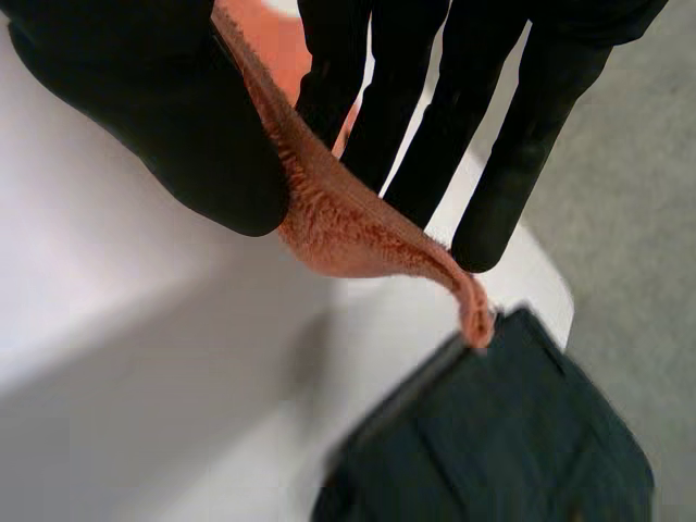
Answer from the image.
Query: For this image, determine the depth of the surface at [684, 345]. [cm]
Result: 61.1cm, roughly.
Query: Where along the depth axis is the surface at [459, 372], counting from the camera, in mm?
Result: I'd say 251mm.
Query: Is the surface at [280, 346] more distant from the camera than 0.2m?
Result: yes
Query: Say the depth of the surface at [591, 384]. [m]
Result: Around 0.311m.
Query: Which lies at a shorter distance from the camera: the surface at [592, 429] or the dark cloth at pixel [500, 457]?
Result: The dark cloth at pixel [500, 457] is the nearer one.
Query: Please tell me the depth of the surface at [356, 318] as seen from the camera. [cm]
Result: Roughly 31.1cm.
